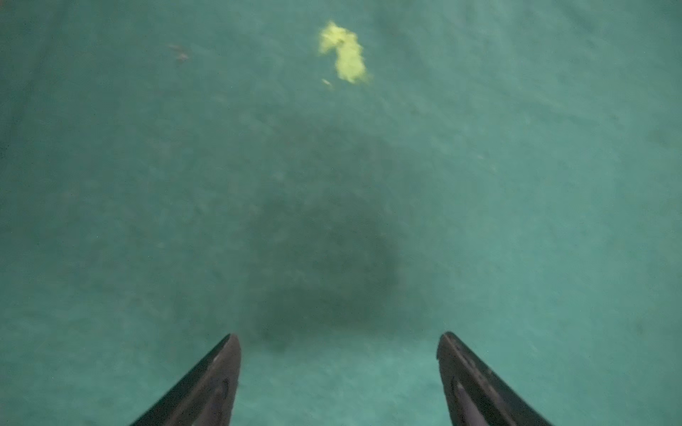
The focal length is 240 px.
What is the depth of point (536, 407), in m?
0.132
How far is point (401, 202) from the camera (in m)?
0.125
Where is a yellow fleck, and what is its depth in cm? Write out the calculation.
Position in the image: (345, 52)
Edges: (325, 27), (364, 77)
Size in pixels = sqrt((364 - 325)^2 + (77 - 27)^2) = 63 px
True size ≈ 3.1 cm
Distance = focal length * true size / size in pixels = 240 * 3.1 / 63 = 11.8 cm
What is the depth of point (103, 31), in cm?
10.8
